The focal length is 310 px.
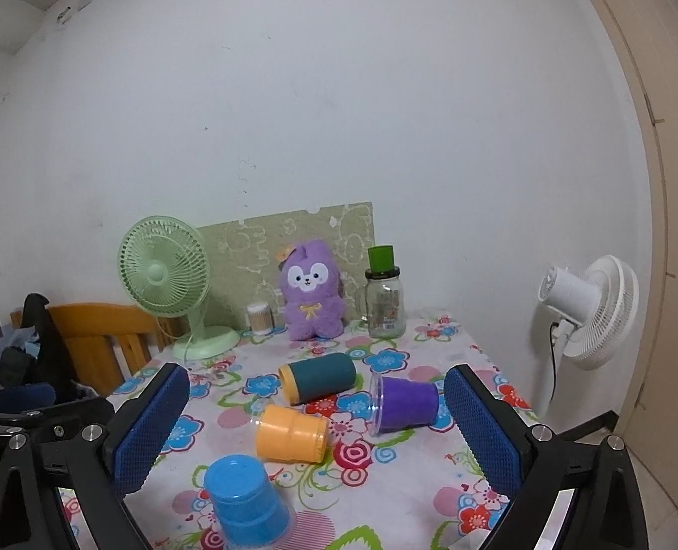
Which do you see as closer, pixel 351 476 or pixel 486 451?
pixel 486 451

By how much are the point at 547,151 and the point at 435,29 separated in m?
0.456

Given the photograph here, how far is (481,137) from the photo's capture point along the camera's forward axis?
67.3 cm

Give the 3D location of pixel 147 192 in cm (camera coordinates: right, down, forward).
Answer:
(-52.2, -23.1, 70.7)

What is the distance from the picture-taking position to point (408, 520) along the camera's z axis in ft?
0.684

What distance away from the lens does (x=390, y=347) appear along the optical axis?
582 millimetres

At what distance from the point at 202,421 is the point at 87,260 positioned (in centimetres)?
74.3

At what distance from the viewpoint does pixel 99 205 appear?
2.321ft

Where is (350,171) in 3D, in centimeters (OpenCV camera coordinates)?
(3.1, -24.6, 70.3)

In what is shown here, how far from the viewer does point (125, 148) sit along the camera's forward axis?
67.7 centimetres

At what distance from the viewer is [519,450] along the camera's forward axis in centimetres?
5.9

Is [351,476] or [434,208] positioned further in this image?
[434,208]

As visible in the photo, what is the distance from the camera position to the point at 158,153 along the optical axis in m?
0.686

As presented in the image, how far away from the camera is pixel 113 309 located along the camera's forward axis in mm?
740

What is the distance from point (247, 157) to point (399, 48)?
49.6cm

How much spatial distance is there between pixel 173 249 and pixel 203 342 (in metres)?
0.241

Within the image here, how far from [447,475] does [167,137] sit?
3.017ft

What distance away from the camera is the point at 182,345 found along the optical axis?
2.148ft

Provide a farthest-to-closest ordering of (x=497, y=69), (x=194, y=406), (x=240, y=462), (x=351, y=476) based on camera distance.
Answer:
1. (x=497, y=69)
2. (x=194, y=406)
3. (x=351, y=476)
4. (x=240, y=462)

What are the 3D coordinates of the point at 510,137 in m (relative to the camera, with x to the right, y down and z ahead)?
(0.463, -0.365, 0.668)

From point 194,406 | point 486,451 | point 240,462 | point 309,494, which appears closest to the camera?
point 486,451

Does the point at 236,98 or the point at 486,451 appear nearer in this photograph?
the point at 486,451

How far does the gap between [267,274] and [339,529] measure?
62.4 centimetres
